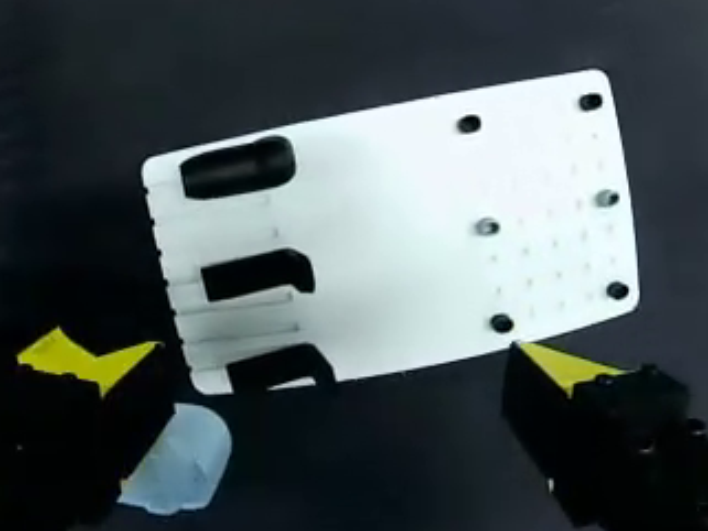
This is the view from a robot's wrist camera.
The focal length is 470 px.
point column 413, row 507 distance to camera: 12.0 in
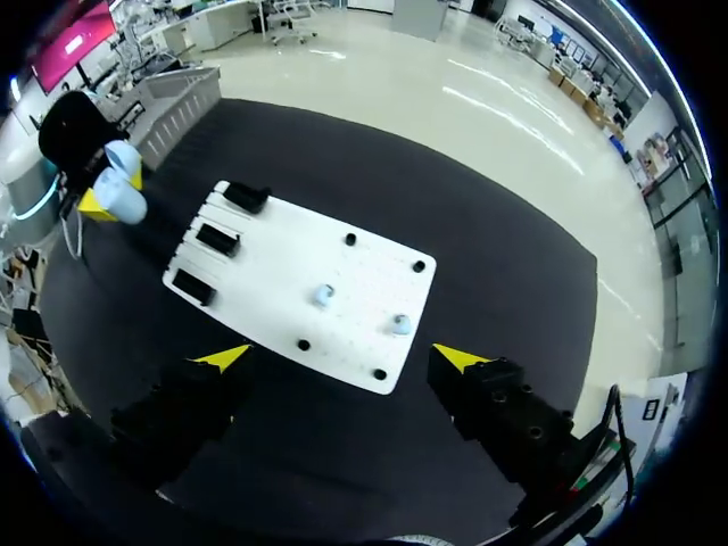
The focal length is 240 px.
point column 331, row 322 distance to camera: 9.3 in
